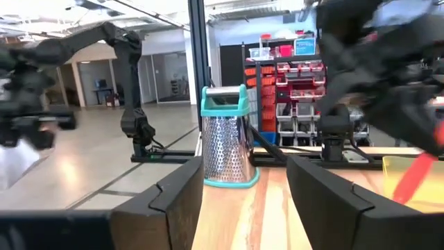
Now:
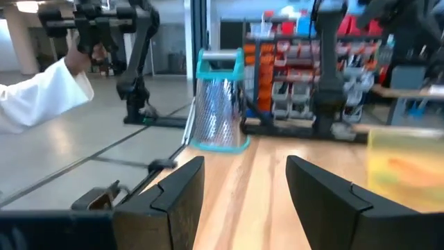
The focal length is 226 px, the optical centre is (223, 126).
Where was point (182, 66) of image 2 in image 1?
[185, 91]
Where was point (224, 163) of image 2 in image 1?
[235, 200]
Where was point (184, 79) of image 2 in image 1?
[188, 105]
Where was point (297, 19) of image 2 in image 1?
[294, 41]
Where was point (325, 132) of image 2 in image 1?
[335, 160]
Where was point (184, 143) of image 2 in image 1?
hidden
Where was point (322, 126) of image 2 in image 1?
[332, 154]
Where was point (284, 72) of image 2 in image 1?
[287, 92]
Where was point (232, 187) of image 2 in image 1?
[246, 229]
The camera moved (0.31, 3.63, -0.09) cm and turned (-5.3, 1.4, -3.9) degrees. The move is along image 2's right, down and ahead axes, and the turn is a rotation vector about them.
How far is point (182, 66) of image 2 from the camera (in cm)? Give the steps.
Match in image 1: (185, 91)
Lens distortion: small
Without the rotation = (185, 91) rotated by (5.3, -1.4, 3.9) degrees = (182, 66)
Parallax in x = 182 - 182 = 0 px, too small to triangulate
Depth ~ 511.7 cm
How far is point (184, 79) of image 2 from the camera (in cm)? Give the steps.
Match in image 1: (188, 105)
Lens distortion: small
Without the rotation = (188, 105) rotated by (5.3, -1.4, 3.9) degrees = (184, 81)
Parallax in y = 81 - 79 = 2 px, too small to triangulate
Depth ~ 525.9 cm
